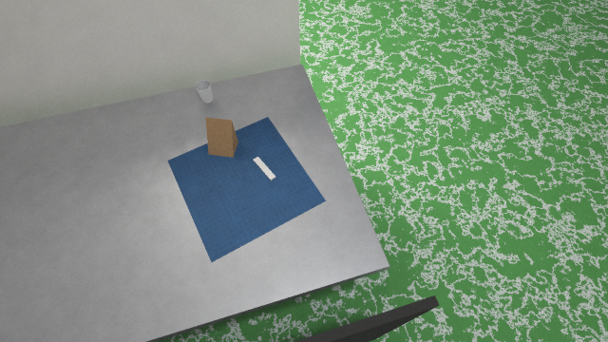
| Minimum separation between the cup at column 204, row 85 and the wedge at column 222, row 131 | 165 mm |
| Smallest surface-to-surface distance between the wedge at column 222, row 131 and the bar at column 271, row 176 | 68 mm |
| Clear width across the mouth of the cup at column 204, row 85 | 51 mm |
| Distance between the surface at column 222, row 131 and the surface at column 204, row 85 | 260 mm |
